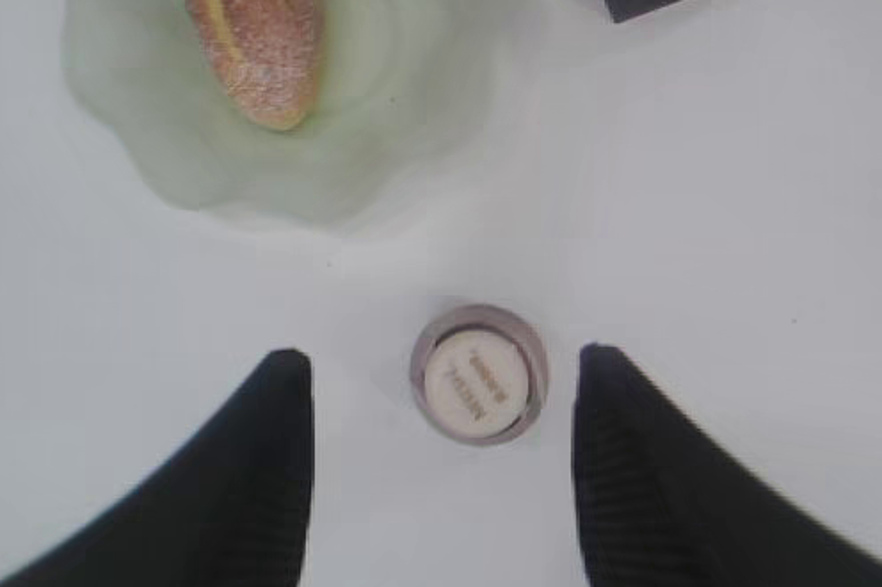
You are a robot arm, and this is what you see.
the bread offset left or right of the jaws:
Left: 0.08m
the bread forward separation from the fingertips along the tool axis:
0.30m
